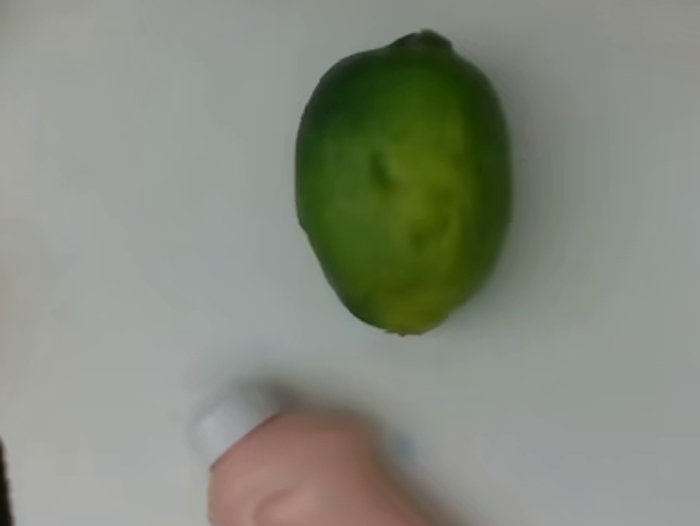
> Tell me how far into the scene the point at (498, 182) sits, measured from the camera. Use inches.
12.6 in, roughly.
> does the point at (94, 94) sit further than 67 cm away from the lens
No.
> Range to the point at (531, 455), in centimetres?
I'd estimate 34.9 cm.
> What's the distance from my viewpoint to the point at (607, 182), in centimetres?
Roughly 35.8 cm from the viewpoint.
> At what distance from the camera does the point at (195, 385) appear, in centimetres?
The depth is 36.5 cm.
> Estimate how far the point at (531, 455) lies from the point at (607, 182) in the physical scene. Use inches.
They're about 3.5 in apart.
